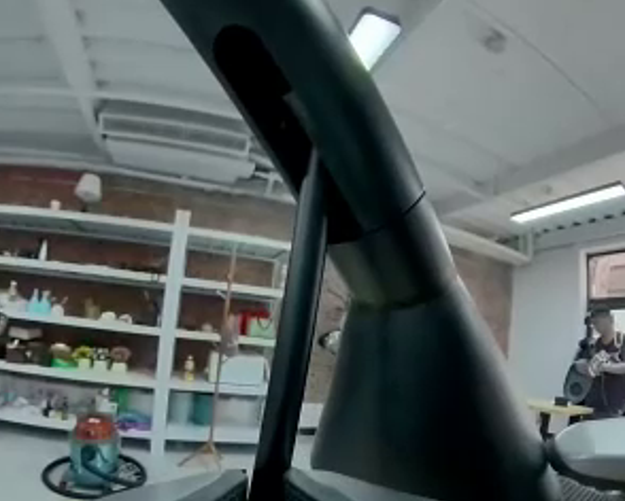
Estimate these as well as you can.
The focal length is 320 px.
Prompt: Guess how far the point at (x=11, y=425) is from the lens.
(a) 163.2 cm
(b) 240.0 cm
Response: a

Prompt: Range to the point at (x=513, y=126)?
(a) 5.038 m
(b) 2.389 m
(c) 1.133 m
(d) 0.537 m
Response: b

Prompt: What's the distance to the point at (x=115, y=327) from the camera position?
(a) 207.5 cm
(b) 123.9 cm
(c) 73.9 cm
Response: a

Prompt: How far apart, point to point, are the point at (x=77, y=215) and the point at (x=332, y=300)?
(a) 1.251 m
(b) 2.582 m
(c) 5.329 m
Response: b

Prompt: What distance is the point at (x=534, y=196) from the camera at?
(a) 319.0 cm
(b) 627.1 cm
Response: a

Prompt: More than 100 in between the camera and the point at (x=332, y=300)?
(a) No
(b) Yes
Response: b

